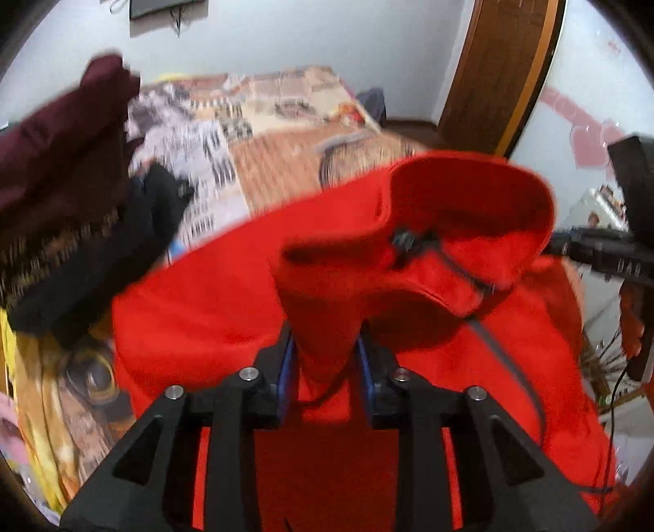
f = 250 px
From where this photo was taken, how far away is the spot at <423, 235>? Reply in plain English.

Its depth is about 16.4 centimeters.

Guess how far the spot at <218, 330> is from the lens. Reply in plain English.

Roughly 17.3 centimeters from the viewpoint.

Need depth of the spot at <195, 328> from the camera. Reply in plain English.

About 17.0 centimeters.

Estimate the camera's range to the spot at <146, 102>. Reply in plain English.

It's 39.7 centimeters away.

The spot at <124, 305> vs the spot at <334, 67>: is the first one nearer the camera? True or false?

True

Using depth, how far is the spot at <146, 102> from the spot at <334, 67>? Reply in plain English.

Around 133.1 centimeters.

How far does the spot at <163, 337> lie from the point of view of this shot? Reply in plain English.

The spot at <163, 337> sits about 15.6 centimeters away.

